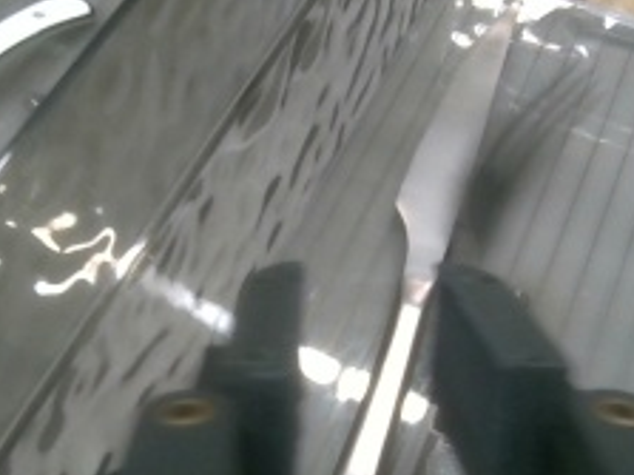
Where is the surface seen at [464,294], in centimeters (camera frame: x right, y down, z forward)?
(2.2, 0.8, 9.1)

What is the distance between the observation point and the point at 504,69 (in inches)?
9.21

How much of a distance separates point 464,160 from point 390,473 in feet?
0.35

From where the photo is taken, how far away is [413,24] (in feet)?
0.79

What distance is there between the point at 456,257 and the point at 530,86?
76 millimetres

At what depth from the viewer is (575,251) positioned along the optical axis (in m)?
0.20

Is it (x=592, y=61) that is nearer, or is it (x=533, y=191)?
(x=533, y=191)

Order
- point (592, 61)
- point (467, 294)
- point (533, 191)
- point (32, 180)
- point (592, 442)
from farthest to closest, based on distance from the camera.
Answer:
point (592, 61) > point (533, 191) > point (32, 180) > point (467, 294) > point (592, 442)

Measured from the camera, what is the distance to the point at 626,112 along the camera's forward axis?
222 mm

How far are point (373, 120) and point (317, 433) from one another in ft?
0.37

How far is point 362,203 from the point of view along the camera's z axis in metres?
0.21

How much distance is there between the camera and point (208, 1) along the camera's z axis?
0.613 feet

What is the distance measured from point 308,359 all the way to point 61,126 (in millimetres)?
95

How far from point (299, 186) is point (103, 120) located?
0.06 meters

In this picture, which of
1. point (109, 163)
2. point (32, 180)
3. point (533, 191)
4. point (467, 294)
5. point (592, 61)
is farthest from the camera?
point (592, 61)

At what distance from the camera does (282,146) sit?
0.17 m

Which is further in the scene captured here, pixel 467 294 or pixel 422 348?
pixel 422 348

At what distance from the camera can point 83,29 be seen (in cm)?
25.5

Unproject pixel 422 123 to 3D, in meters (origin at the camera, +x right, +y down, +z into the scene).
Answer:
(0.038, -0.041, 0.225)

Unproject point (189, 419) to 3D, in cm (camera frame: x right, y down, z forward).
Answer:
(-1.5, 2.1, 6.9)

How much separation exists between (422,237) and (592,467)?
0.14m

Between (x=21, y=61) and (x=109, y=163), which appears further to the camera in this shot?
(x=21, y=61)

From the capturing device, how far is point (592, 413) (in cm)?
6.9
